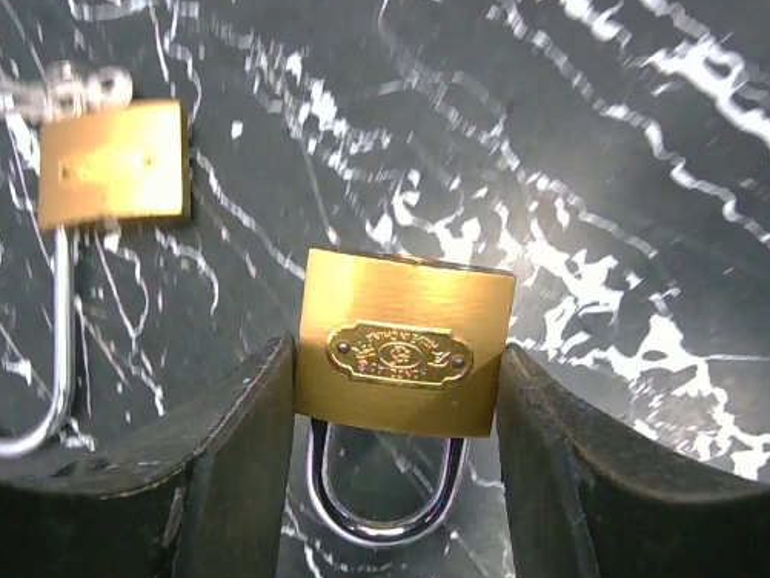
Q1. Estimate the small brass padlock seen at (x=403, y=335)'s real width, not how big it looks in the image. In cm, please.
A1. about 4.5 cm

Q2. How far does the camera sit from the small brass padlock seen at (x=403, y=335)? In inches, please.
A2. about 5.3 in

